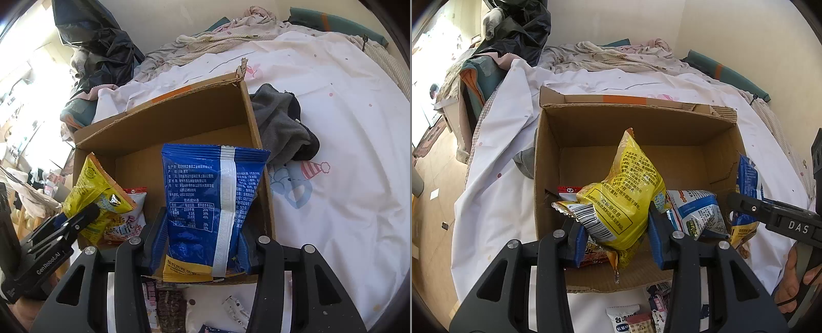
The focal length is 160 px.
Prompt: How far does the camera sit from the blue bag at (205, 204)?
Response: 0.091 m

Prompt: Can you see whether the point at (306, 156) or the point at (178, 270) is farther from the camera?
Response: the point at (306, 156)

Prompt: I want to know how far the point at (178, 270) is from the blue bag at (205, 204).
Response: 0.057 m

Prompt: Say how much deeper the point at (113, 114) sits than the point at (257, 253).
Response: 0.404 m

